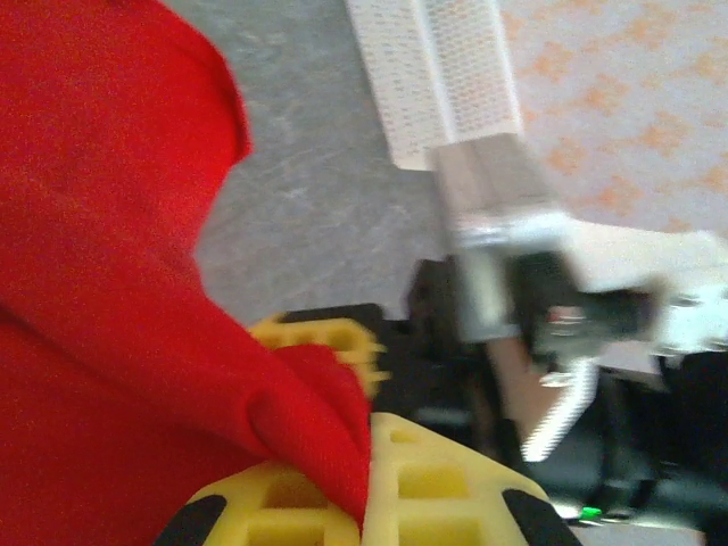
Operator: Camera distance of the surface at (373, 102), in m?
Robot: 0.564 m
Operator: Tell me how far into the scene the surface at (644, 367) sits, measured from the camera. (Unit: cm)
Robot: 65.2 cm
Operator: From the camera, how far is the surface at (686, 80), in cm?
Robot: 57.0 cm
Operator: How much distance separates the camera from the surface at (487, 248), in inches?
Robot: 3.7 in
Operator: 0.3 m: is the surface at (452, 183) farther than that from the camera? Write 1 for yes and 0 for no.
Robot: 0
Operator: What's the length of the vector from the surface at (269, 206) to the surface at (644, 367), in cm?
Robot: 59.1 cm
